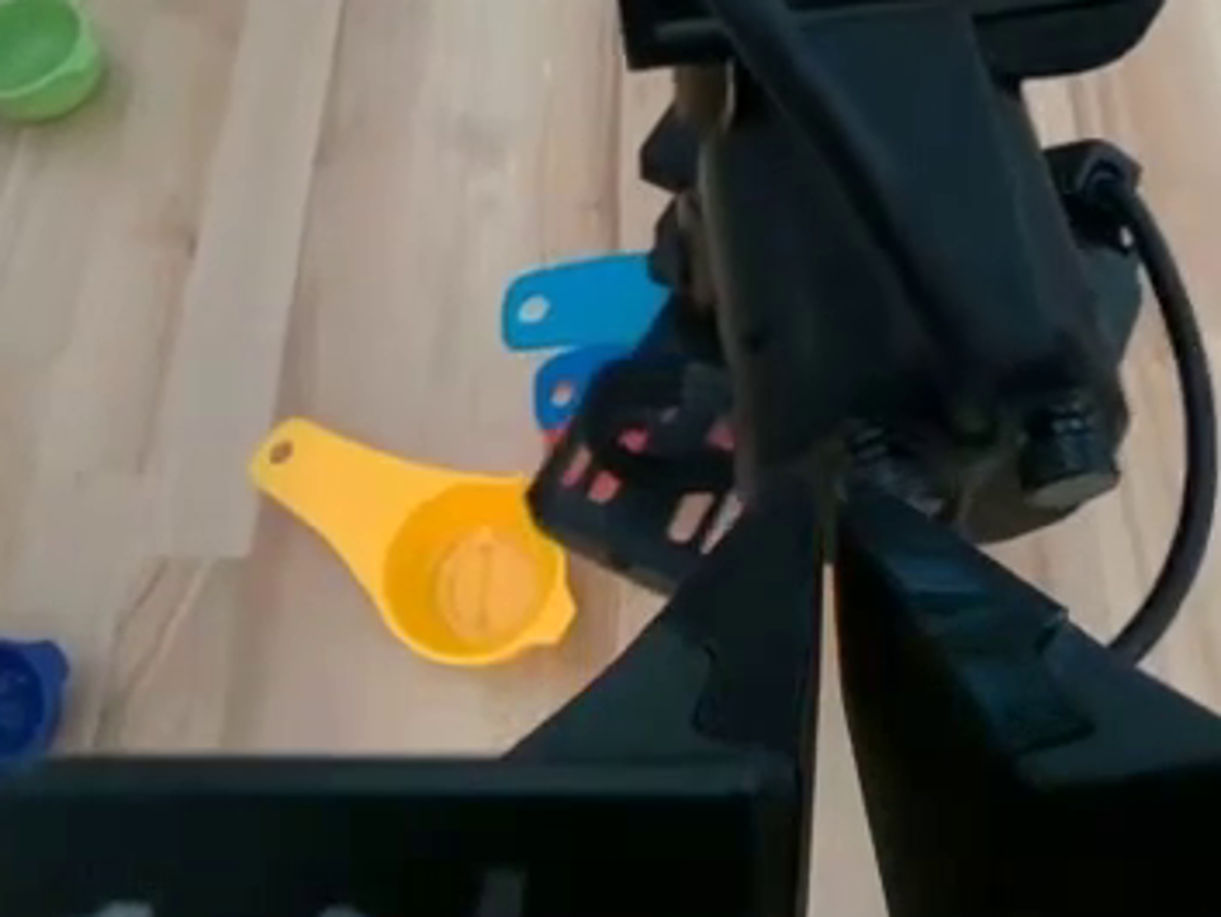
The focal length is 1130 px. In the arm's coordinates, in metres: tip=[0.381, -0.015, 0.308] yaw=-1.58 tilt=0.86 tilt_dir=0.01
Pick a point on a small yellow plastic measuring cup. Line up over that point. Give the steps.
Small yellow plastic measuring cup: at (447, 555)
Where the gripper would land: (776, 817)
Gap right in the image ≈ -0.120 m
Gap up in the image ≈ 0.087 m
Image right, in the arm's axes = (cos(yaw), sin(yaw)) = (cos(-1.58), sin(-1.58)) = (-0.009, -1.000)
Image up, in the arm's axes = (-sin(yaw), cos(yaw)) = (1.000, -0.009)
Move = gap right × image right + gap up × image up = -0.120 × (-0.009, -1.000) + 0.087 × (1.000, -0.009) = (0.088, 0.119) m
New position = tip + move = (0.381, -0.015) + (0.088, 0.119) = (0.469, 0.104) m
Distance to move = √(0.088² + 0.119²) = 0.148 m
Already lined up (within 0.02 m)? 0.148 ≥ 0.02, so no
